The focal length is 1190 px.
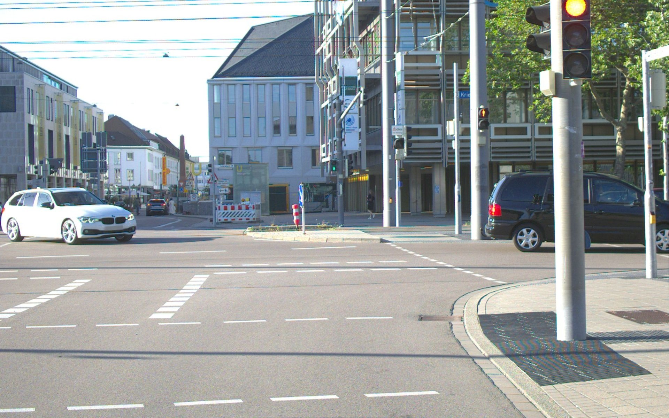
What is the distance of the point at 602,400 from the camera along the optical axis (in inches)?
331

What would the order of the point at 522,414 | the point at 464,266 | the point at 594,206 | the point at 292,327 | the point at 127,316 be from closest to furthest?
1. the point at 522,414
2. the point at 292,327
3. the point at 127,316
4. the point at 464,266
5. the point at 594,206

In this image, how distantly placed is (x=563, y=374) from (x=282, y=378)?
7.30 feet

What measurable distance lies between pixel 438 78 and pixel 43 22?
33.7m

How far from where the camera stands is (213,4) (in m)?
34.1

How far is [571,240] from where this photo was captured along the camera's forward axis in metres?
25.4

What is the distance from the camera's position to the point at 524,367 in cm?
1009

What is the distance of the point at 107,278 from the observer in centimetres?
1994

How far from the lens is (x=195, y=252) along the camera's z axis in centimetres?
2615

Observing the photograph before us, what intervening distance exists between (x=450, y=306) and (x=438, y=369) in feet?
16.3

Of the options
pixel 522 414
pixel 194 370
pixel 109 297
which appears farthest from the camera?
pixel 109 297

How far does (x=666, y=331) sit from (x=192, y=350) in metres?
4.77

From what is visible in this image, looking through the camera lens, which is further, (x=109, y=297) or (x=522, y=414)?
(x=109, y=297)

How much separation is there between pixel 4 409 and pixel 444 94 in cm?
5999

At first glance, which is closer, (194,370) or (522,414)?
(522,414)

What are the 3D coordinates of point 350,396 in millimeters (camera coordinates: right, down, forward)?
(129, 1378, 8644)

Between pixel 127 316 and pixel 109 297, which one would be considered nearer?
pixel 127 316

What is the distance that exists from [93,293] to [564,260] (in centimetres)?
1025

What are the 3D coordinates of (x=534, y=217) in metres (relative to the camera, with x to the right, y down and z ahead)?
(4.29, 0.26, 25.30)

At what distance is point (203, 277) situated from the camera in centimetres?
1962

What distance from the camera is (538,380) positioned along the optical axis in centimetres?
940

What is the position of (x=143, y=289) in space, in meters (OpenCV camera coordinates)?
(-2.82, 1.25, 17.82)

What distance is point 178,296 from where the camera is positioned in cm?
1650
